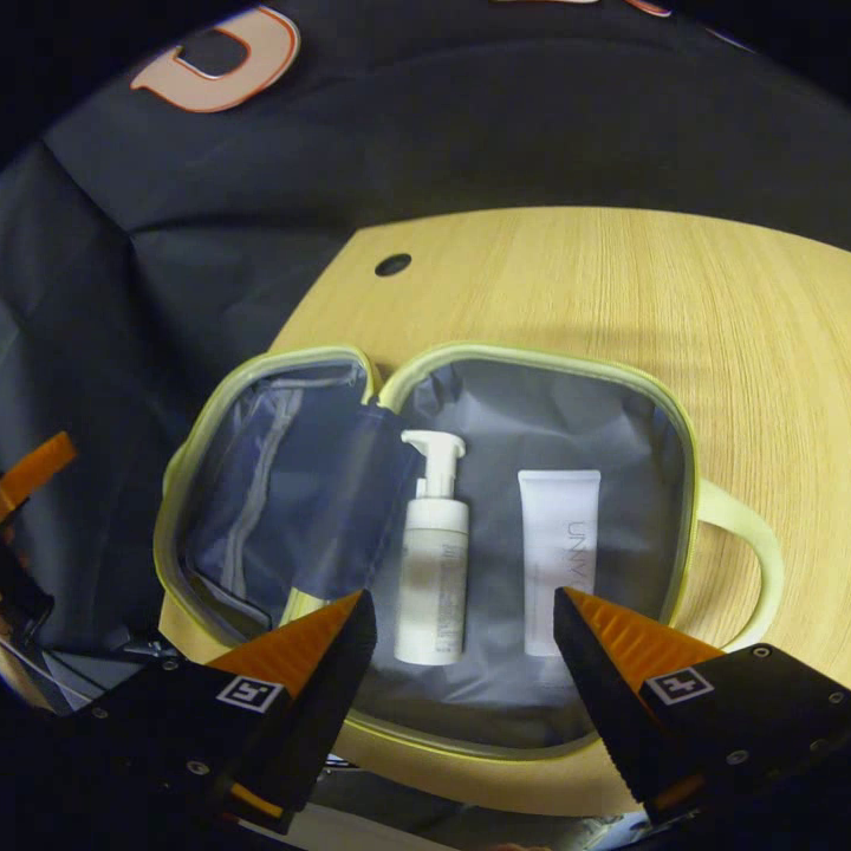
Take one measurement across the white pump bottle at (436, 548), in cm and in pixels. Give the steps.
Actual span ~ 4.2 cm
Endpoints: (402, 547), (467, 550)
Span in pixels = sqrt((467 - 402)**2 + (550 - 547)**2) = 65 px
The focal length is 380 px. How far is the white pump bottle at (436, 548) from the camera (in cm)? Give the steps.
Distance = focal length * actual span / span in pixels = 380 * 4.2 / 65 = 24.6 cm
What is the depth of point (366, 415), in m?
0.267
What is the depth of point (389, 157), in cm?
36.0
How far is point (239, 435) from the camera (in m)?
0.350
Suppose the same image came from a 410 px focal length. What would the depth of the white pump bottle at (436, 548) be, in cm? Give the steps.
Distance = focal length * actual span / span in pixels = 410 * 4.2 / 65 = 26.5 cm
